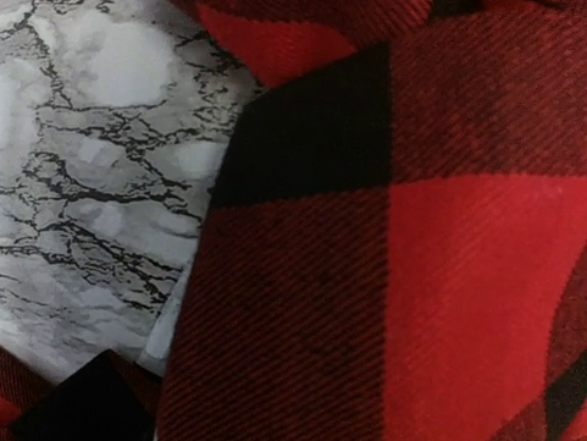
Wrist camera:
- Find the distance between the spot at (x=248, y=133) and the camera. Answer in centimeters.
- around 6.4 cm
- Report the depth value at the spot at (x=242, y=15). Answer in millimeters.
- around 62 mm
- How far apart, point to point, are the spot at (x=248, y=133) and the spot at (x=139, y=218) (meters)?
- around 0.044 m
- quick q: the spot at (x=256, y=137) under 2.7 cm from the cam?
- no
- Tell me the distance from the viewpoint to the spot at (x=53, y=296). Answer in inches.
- around 3.6 in
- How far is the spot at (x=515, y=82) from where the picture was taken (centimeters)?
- around 4.4 cm
